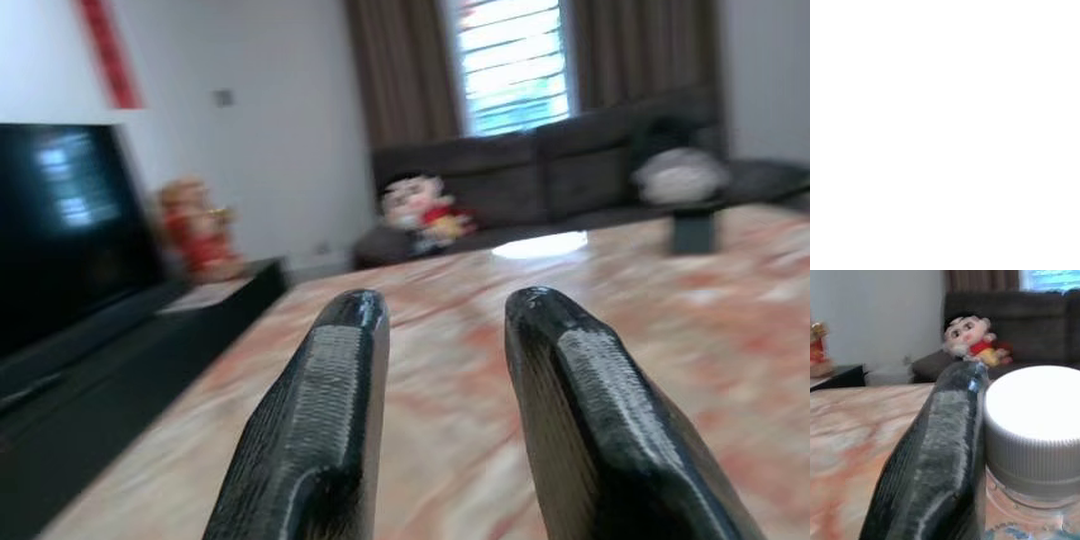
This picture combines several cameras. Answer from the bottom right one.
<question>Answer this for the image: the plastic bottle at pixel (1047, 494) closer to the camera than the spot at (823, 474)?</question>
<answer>Yes</answer>
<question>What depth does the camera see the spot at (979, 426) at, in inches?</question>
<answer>2.7 in or so.</answer>
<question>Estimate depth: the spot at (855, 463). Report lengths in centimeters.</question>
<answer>60.5 cm.</answer>
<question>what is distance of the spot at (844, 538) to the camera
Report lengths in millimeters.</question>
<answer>It's about 424 mm away.</answer>
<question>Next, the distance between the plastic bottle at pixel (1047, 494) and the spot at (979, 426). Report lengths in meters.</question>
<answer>It comes to 0.019 m.</answer>
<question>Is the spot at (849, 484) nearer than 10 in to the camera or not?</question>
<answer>No</answer>
